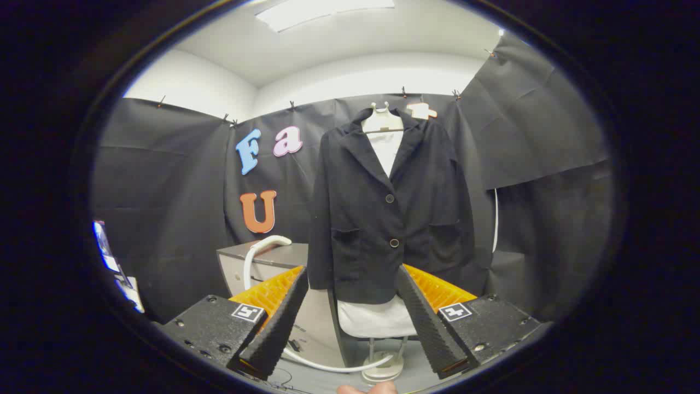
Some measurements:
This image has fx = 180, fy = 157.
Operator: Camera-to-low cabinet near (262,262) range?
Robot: Roughly 48.9 cm
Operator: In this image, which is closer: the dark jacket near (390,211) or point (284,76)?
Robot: The dark jacket near (390,211)
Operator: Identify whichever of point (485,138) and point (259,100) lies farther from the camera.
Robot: Point (259,100)
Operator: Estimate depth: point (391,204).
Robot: Roughly 44.9 cm
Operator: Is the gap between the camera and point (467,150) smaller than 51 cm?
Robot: No
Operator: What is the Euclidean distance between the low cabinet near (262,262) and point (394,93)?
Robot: Roughly 133.7 cm
